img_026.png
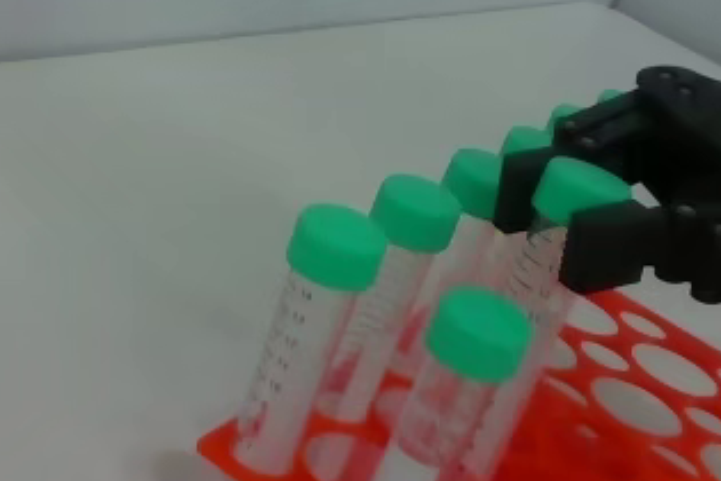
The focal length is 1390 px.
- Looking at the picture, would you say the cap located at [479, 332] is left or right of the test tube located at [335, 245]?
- Right.
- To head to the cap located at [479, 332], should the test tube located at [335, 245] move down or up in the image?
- Down.
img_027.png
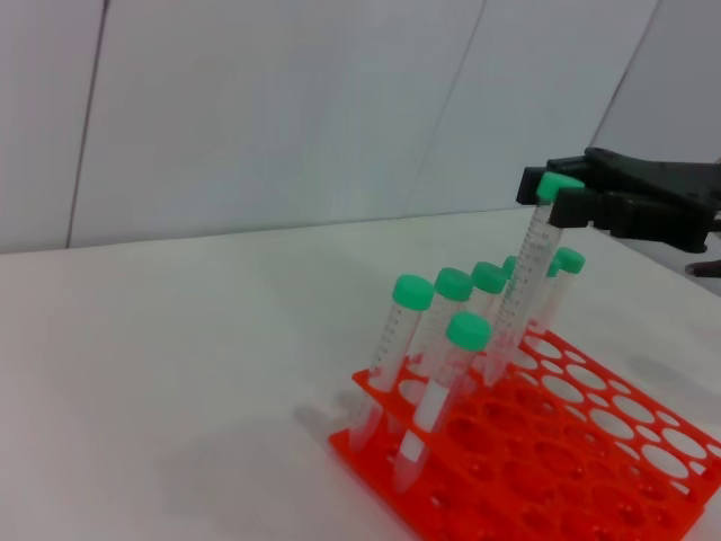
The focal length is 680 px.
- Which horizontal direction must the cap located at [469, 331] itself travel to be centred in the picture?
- Left.
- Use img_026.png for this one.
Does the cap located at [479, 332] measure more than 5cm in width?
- No.
